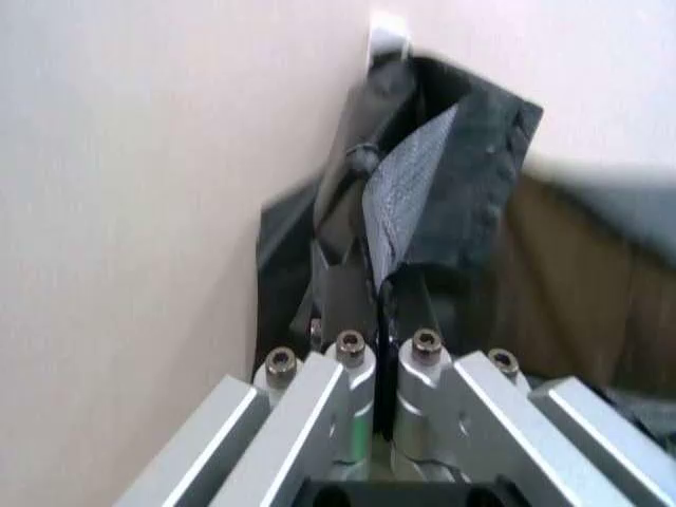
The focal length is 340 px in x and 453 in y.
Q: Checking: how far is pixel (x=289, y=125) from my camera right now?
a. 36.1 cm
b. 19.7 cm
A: a
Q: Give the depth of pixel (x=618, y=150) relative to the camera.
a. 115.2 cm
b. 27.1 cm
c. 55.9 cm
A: c
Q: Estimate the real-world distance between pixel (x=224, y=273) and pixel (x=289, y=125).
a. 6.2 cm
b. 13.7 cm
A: b
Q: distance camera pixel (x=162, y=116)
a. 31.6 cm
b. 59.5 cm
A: a
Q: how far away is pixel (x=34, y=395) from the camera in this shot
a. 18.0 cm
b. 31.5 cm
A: b
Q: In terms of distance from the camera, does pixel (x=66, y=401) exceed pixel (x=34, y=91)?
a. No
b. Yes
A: b
